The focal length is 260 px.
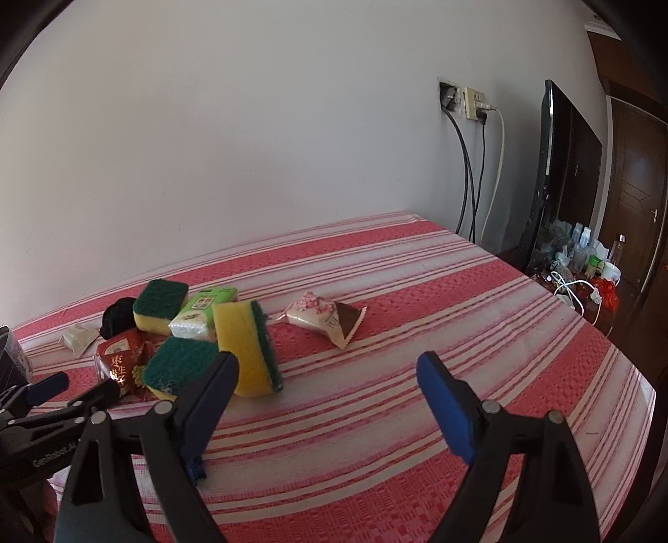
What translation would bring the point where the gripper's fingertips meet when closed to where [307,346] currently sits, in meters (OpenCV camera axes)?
(-0.018, 0.017, 0.092)

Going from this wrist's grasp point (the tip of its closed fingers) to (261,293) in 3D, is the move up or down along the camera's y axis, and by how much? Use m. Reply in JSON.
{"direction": "up", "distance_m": 0.028}

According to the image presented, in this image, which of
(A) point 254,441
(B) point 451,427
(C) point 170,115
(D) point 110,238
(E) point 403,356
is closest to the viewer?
(B) point 451,427

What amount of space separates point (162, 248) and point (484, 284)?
485 mm

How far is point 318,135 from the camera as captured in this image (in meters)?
0.374

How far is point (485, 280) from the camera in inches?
11.21

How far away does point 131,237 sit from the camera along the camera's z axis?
32.5 centimetres

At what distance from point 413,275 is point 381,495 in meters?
0.249

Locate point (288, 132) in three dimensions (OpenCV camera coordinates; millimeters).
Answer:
(-61, -244, 353)

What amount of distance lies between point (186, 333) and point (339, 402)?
0.148 metres

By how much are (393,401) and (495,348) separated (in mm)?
114

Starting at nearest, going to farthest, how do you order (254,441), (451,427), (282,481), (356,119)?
(451,427), (282,481), (254,441), (356,119)

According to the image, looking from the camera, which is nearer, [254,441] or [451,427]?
[451,427]

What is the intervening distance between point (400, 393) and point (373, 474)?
0.217ft

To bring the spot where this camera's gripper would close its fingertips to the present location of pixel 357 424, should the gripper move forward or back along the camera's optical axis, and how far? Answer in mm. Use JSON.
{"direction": "forward", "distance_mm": 27}

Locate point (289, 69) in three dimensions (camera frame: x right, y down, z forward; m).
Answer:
(-0.058, -0.339, 0.292)

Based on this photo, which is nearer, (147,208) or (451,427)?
(451,427)

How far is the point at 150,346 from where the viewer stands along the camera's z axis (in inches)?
7.41

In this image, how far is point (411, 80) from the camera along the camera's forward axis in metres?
0.366

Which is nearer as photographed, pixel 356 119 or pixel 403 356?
pixel 403 356

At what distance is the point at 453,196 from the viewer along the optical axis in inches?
21.96

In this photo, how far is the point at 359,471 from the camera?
0.416 ft

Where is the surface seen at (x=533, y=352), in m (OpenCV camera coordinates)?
(0.199, 0.065, 0.181)

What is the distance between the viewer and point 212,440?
14.5cm

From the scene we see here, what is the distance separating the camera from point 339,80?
12.97 inches

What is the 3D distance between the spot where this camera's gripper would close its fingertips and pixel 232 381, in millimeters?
52

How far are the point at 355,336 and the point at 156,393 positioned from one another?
0.181 metres
